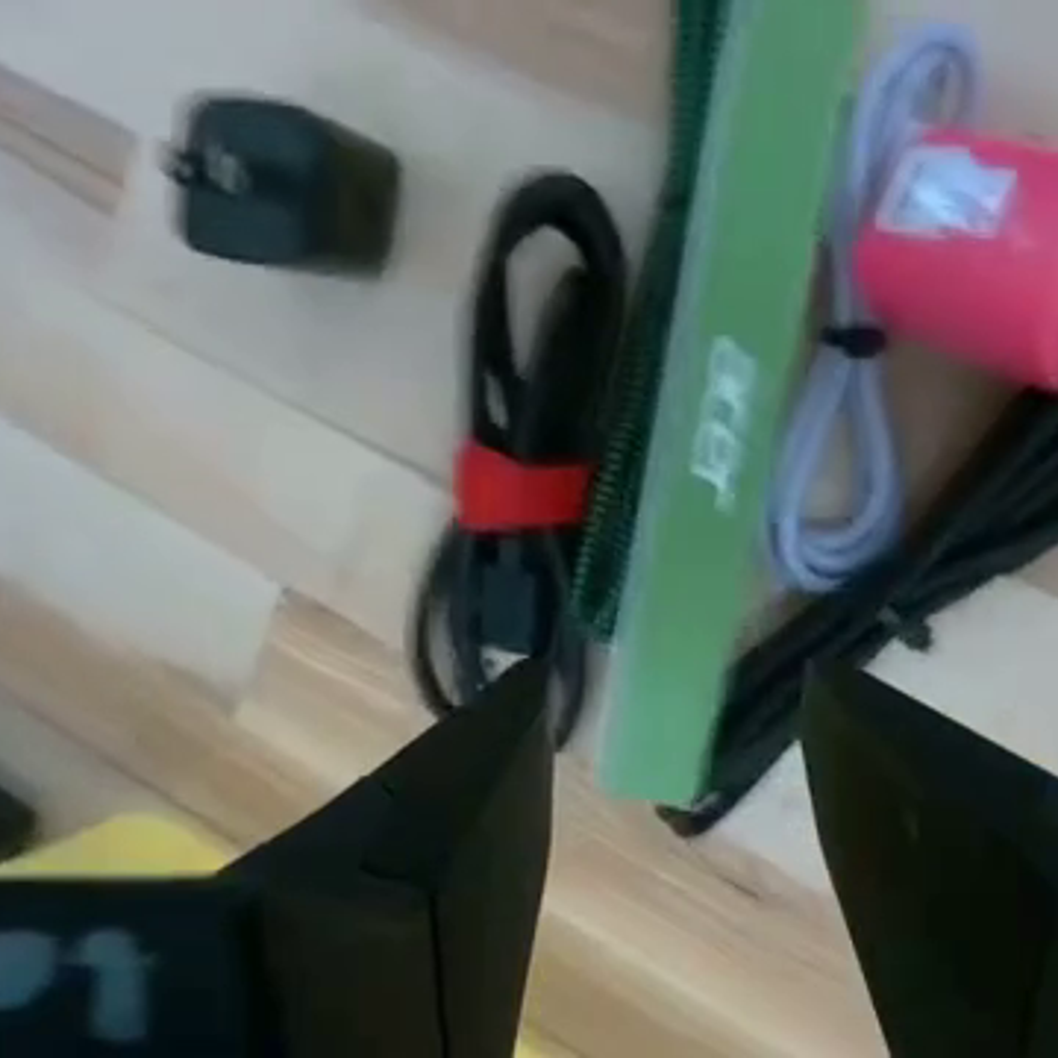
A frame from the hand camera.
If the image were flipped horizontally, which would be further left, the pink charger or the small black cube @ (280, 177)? The pink charger.
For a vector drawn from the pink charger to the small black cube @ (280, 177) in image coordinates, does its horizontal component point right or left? Left.
